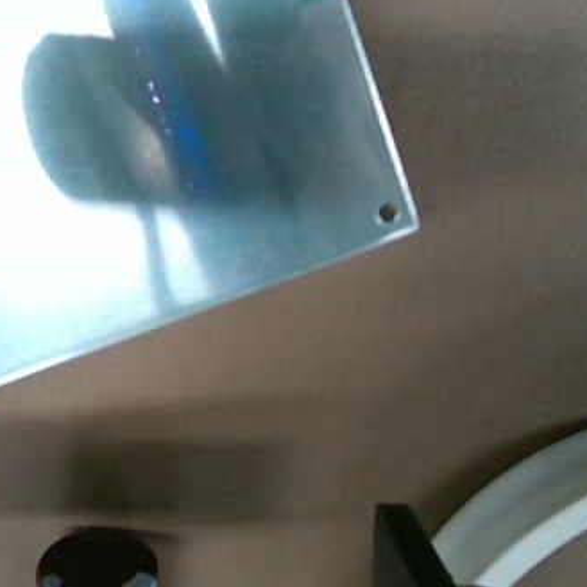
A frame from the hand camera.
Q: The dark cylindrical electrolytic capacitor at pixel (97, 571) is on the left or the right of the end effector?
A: left
